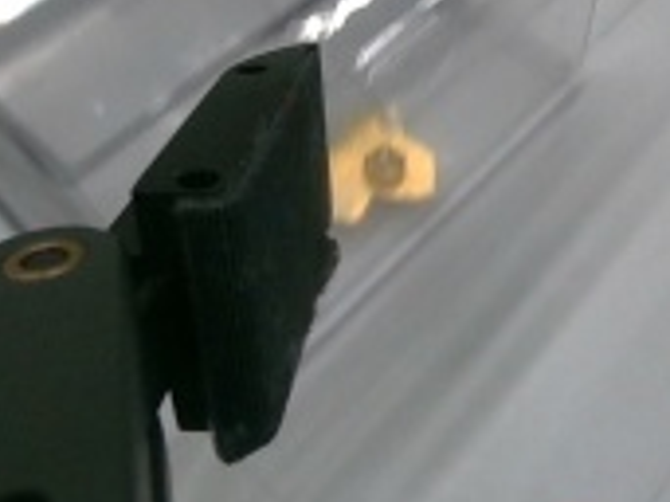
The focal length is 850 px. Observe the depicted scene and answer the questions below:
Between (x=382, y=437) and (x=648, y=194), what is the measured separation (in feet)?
0.32

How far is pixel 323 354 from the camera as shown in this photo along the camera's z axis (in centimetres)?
21.7

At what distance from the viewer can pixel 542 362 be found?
207 millimetres

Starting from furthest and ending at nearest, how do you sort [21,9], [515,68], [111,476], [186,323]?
1. [21,9]
2. [515,68]
3. [186,323]
4. [111,476]

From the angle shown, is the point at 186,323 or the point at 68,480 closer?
the point at 68,480

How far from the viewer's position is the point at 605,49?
0.26 m

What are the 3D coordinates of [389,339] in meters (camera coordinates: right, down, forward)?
(0.015, 0.022, 0.217)

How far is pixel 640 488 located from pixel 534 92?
11.7 centimetres

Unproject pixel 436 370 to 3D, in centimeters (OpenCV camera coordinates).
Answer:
(2.6, 2.9, 21.0)

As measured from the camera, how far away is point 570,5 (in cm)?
22.2

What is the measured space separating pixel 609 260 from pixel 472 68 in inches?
2.49

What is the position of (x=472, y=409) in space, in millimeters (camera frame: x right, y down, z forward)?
(33, 38, 204)

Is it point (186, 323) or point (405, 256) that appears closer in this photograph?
point (186, 323)

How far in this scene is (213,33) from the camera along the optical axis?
0.908 ft

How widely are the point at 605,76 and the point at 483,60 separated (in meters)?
0.06

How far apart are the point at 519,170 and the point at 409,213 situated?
0.03m

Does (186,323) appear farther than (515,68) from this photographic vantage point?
No

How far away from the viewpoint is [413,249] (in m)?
0.23

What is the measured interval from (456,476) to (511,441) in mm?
15

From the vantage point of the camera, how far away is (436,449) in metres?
0.20

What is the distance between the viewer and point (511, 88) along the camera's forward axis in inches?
9.08

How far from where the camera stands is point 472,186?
0.24m

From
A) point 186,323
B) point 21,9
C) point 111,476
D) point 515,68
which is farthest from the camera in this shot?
point 21,9
